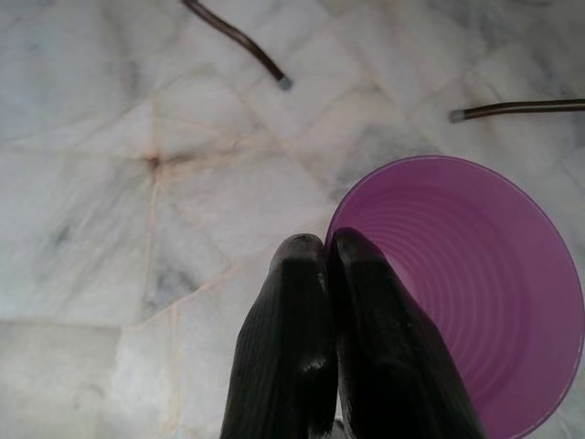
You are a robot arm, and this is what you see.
what is distance between the spot at pixel x=165, y=128 and the spot at pixel x=36, y=130
Answer in inches.
10.9 inches
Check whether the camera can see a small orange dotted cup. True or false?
false
Depth to the spot at pixel x=535, y=36, please. Answer in inches.
34.4 inches
Give the pixel coordinates of a purple cup. Don't guess: give "unknown" if it isn't shown.
x=476, y=292
